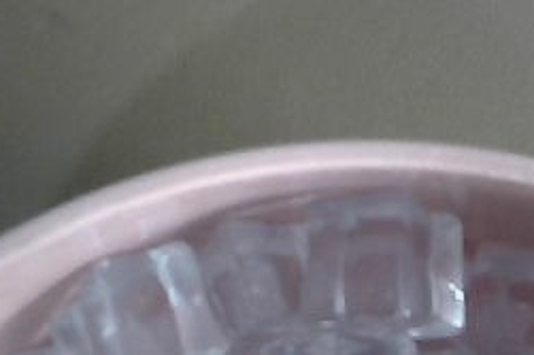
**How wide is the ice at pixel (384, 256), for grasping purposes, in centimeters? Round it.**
3

